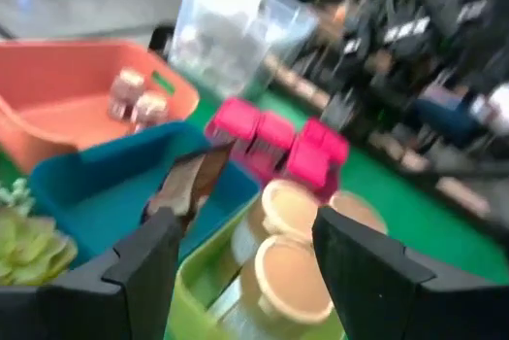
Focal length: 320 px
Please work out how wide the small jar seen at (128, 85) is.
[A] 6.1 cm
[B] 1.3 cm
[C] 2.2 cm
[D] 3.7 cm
D
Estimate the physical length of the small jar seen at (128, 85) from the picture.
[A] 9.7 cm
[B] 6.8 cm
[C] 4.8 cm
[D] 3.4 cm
B
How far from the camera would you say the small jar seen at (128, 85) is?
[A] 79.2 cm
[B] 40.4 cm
B
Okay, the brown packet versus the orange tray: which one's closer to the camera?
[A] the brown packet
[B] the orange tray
A
